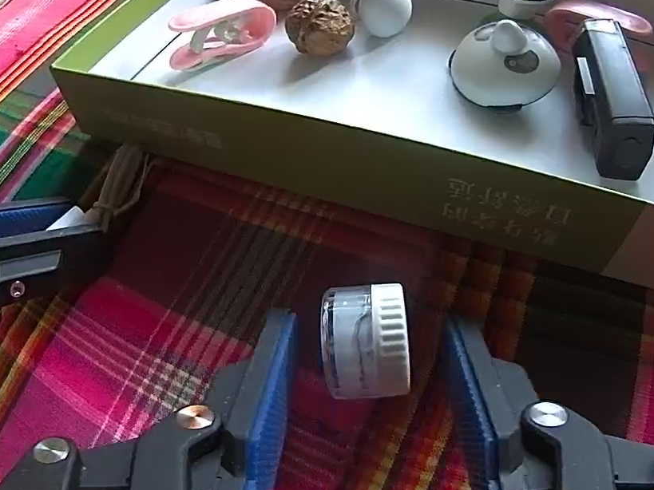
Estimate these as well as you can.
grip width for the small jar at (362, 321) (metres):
0.019
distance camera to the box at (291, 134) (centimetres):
13.2
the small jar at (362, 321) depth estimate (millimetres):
105
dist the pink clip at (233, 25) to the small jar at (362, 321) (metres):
0.150
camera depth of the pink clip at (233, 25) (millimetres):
199
